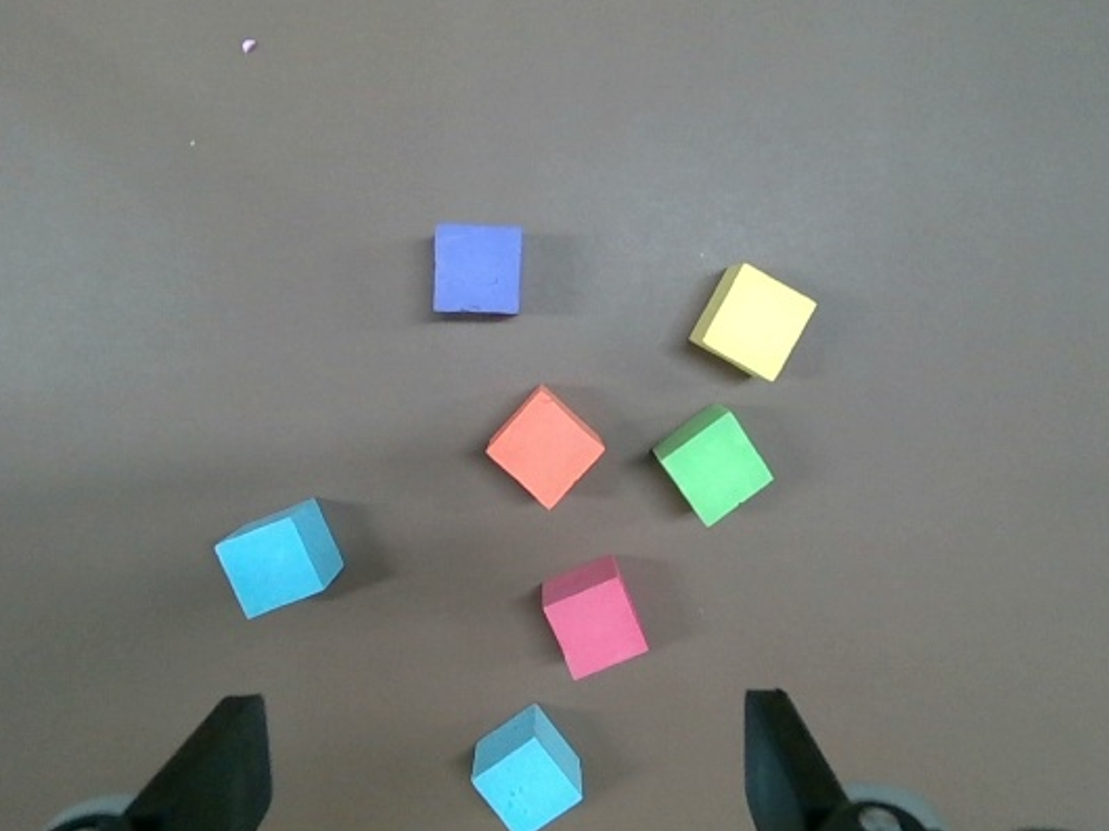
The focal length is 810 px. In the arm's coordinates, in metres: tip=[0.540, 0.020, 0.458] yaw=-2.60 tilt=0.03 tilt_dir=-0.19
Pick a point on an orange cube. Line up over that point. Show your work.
Orange cube: at (545, 446)
Going straight down, the gripper lands at: (553, 437)
Gap right in the picture ≈ -0.005 m
Gap up in the picture ≈ -0.006 m
Picture right, in the arm's axes = (cos(yaw), sin(yaw)) = (cos(-2.60), sin(-2.60)) = (-0.857, -0.516)
Picture up, in the arm's axes = (-sin(yaw), cos(yaw)) = (0.516, -0.857)
Move = gap right * picture right + gap up * picture up = -0.005 * (-0.857, -0.516) + (-0.006) * (0.516, -0.857) = (0.001, 0.008) m
Goal = tip + move = (0.540, 0.020) + (0.001, 0.008) = (0.541, 0.028) m
Length of the move = sqrt(0.001^2 + 0.008^2) = 0.008 m
Lined up before moving (within 0.02 m)? 0.008 < 0.02, so yes
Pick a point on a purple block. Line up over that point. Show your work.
Purple block: at (476, 256)
Going straight down, the gripper lands at: (553, 437)
Gap right in the picture ≈ -0.051 m
Gap up in the picture ≈ 0.125 m
Picture right, in the arm's axes = (cos(yaw), sin(yaw)) = (cos(-2.60), sin(-2.60)) = (-0.857, -0.516)
Picture up, in the arm's axes = (-sin(yaw), cos(yaw)) = (0.516, -0.857)
Move = gap right * picture right + gap up * picture up = -0.051 * (-0.857, -0.516) + 0.125 * (0.516, -0.857) = (0.108, -0.081) m
Goal = tip + move = (0.540, 0.020) + (0.108, -0.081) = (0.648, -0.061) m
Length of the move = sqrt(0.108^2 + (-0.081)^2) = 0.135 m
Lined up before moving (within 0.02 m)? 0.135 >= 0.02, so no
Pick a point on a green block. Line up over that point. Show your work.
Green block: at (712, 461)
Going straight down, the gripper lands at: (553, 437)
Gap right in the picture ≈ 0.111 m
Gap up in the picture ≈ -0.018 m
Picture right, in the arm's axes = (cos(yaw), sin(yaw)) = (cos(-2.60), sin(-2.60)) = (-0.857, -0.516)
Picture up, in the arm's axes = (-sin(yaw), cos(yaw)) = (0.516, -0.857)
Move = gap right * picture right + gap up * picture up = 0.111 * (-0.857, -0.516) + (-0.018) * (0.516, -0.857) = (-0.104, -0.042) m
Goal = tip + move = (0.540, 0.020) + (-0.104, -0.042) = (0.436, -0.022) m
Length of the move = sqrt((-0.104)^2 + (-0.042)^2) = 0.112 m
Lined up before moving (within 0.02 m)? 0.112 >= 0.02, so no
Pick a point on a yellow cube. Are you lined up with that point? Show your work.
Yellow cube: at (754, 319)
Going straight down, the gripper lands at: (553, 437)
Gap right in the picture ≈ 0.139 m
Gap up in the picture ≈ 0.080 m
Picture right, in the arm's axes = (cos(yaw), sin(yaw)) = (cos(-2.60), sin(-2.60)) = (-0.857, -0.516)
Picture up, in the arm's axes = (-sin(yaw), cos(yaw)) = (0.516, -0.857)
Move = gap right * picture right + gap up * picture up = 0.139 * (-0.857, -0.516) + 0.080 * (0.516, -0.857) = (-0.078, -0.140) m
Goal = tip + move = (0.540, 0.020) + (-0.078, -0.140) = (0.462, -0.120) m
Length of the move = sqrt((-0.078)^2 + (-0.140)^2) = 0.160 m
Lined up (within 0.02 m)? 0.160 >= 0.02, so no
